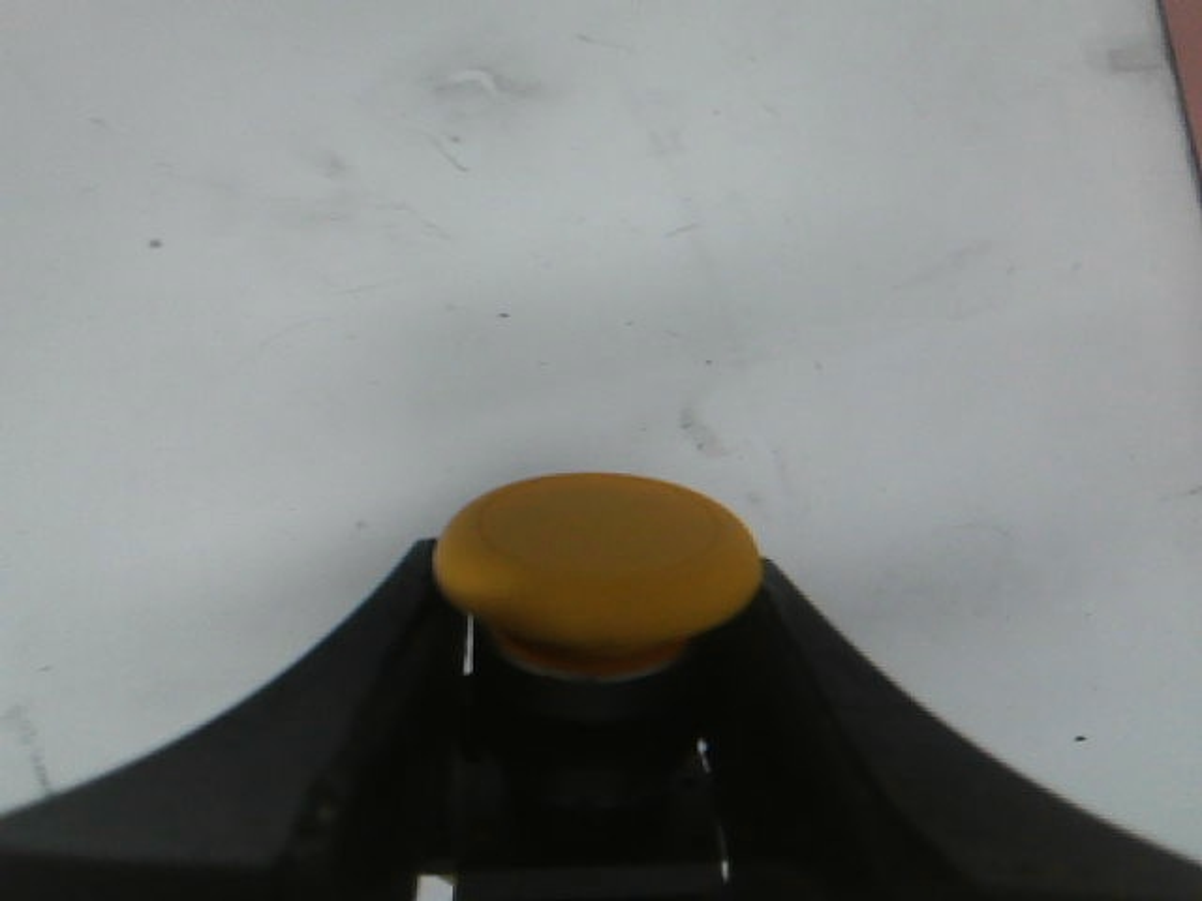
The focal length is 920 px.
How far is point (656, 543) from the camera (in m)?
0.11
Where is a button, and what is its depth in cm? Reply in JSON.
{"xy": [590, 573], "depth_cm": 10.0}
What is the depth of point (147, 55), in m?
0.23
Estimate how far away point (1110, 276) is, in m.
0.26
